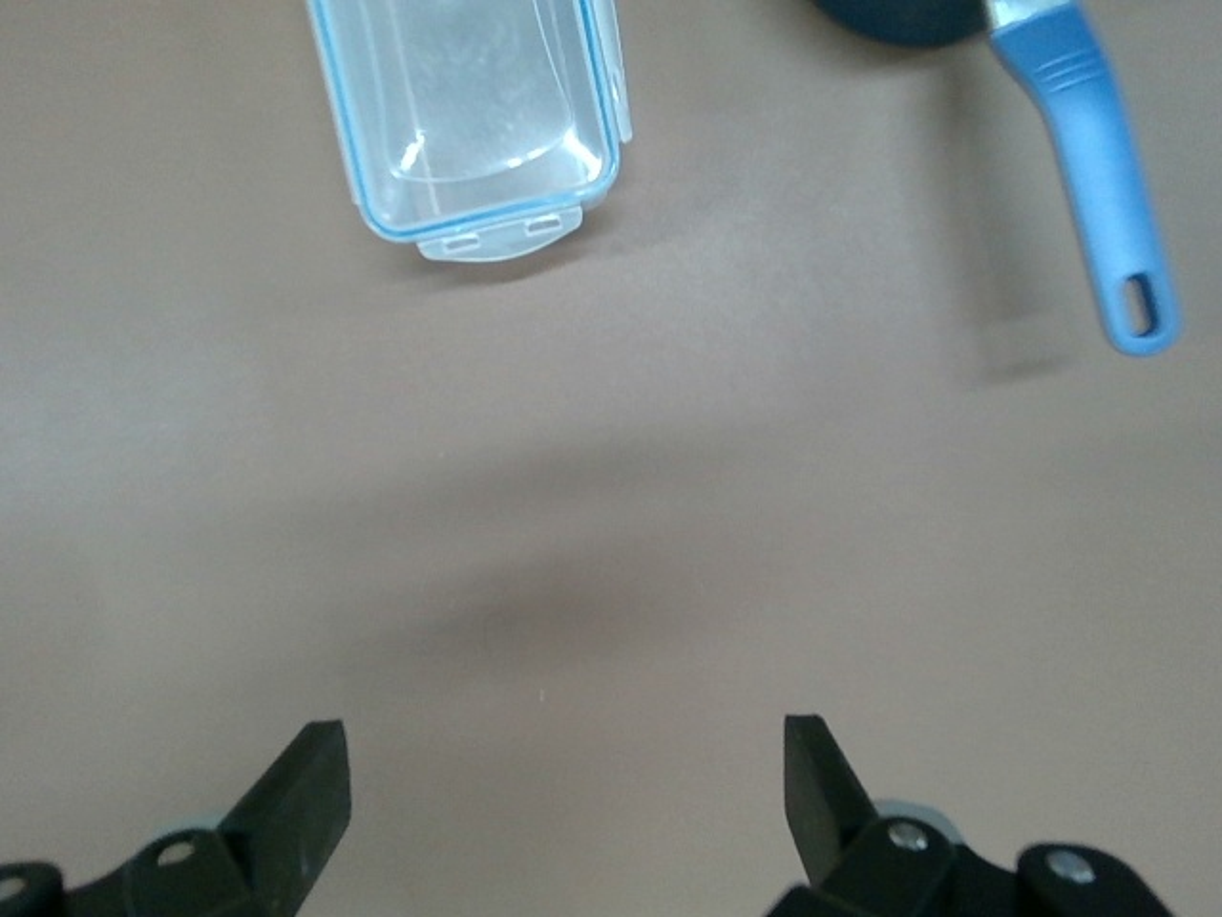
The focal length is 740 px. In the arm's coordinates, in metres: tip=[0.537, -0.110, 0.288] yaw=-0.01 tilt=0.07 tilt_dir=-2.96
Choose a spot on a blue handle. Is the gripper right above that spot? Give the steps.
Blue handle: at (1091, 172)
Going straight down, the gripper lands at: (627, 495)
Gap right in the image ≈ 0.202 m
Gap up in the image ≈ 0.160 m
Image right, in the arm's axes = (cos(yaw), sin(yaw)) = (cos(-0.01), sin(-0.01)) = (1.000, -0.010)
Image up, in the arm's axes = (-sin(yaw), cos(yaw)) = (0.010, 1.000)
Move = gap right · image right + gap up · image up = 0.202 · (1.000, -0.010) + 0.160 · (0.010, 1.000) = (0.204, 0.158) m
Target = tip + move = (0.537, -0.110) + (0.204, 0.158) = (0.741, 0.048) m
Length of the move = √(0.204² + 0.158²) = 0.258 m
Lined up (within 0.02 m)? 0.258 ≥ 0.02, so no
